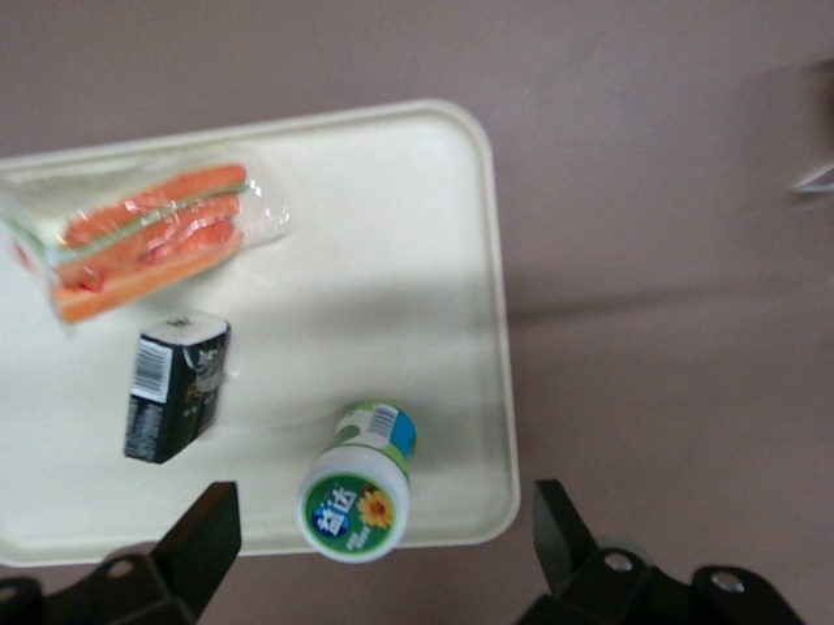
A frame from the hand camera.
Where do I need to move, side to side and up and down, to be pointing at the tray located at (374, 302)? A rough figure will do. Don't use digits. twenty millimetres left and forty millimetres up
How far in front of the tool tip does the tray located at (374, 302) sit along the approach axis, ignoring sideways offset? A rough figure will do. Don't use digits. one hundred fifty-three millimetres
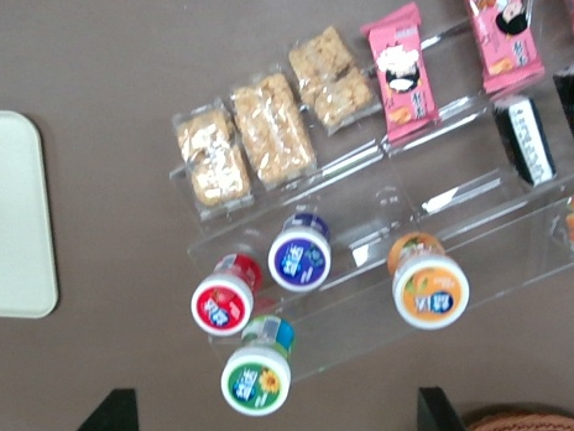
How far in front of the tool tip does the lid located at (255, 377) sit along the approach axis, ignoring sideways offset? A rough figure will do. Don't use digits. two hundred thirteen millimetres
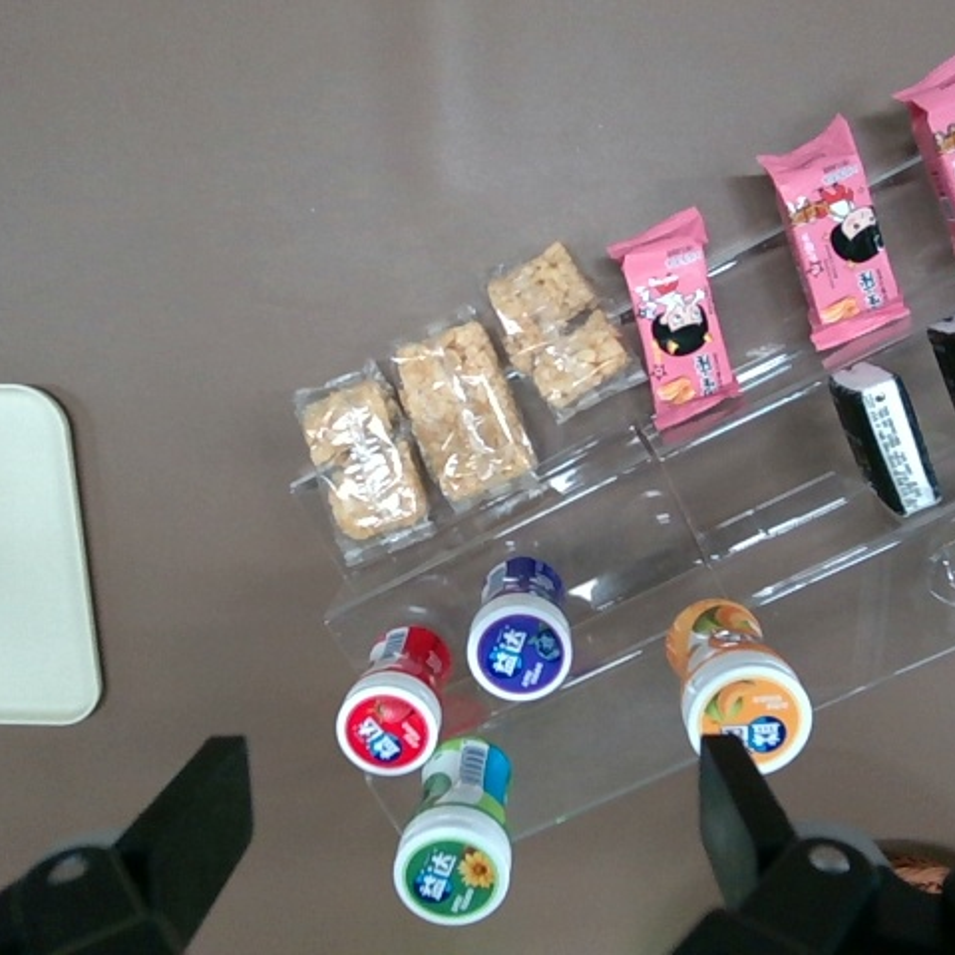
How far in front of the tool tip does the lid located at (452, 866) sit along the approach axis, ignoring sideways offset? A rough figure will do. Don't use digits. one hundred eighty-three millimetres
